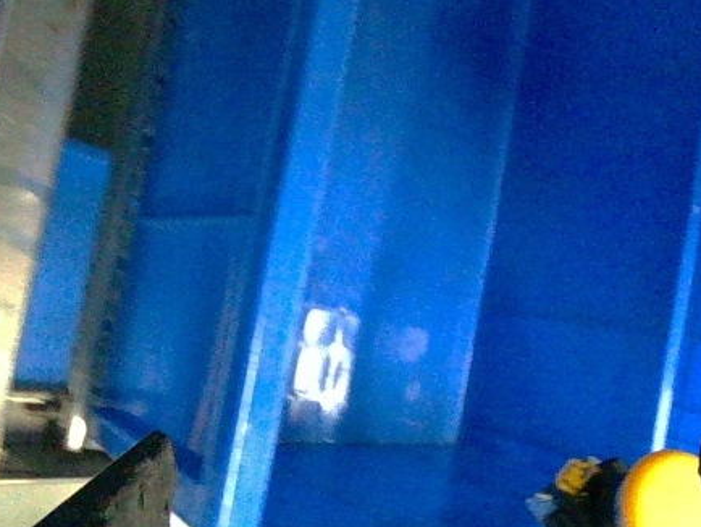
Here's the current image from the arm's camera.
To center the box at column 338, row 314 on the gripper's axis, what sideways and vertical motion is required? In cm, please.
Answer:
left by 3.1 centimetres and down by 16.8 centimetres
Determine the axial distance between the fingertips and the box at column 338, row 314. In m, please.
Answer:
0.322 metres
